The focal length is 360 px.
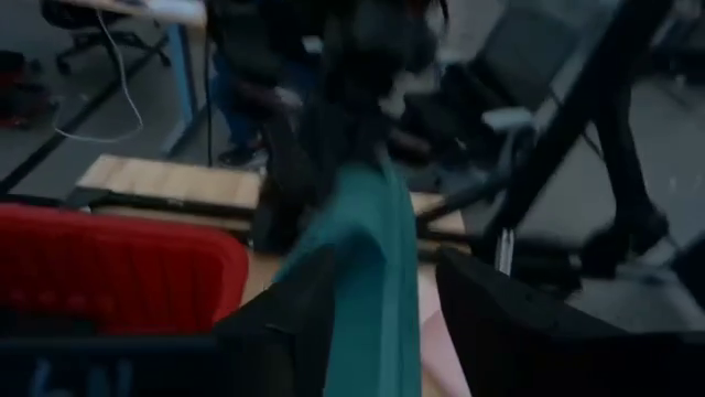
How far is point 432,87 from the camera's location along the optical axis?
2035mm

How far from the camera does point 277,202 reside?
54.9cm

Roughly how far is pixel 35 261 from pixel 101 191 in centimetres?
31.0

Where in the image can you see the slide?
(369,277)

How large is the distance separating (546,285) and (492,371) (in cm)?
71.3

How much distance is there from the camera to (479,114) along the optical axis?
176.1cm

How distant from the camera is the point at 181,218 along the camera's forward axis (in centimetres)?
64.3

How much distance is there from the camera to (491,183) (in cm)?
53.6

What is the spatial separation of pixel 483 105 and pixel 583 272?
1.228 metres

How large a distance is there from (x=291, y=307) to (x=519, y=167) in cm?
51.6

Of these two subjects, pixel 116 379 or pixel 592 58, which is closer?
pixel 116 379

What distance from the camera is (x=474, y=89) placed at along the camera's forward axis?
5.887 feet

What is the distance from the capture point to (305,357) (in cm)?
6.6

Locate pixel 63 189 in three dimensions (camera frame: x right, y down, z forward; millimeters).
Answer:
(-1423, -62, 1722)

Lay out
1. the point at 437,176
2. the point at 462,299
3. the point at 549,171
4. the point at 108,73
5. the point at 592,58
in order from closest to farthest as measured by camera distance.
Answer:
the point at 462,299, the point at 592,58, the point at 549,171, the point at 437,176, the point at 108,73

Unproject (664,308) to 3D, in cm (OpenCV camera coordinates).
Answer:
(159.8, 54.8, 181.9)

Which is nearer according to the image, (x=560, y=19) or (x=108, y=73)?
(x=560, y=19)

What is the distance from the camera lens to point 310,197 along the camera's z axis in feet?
1.796
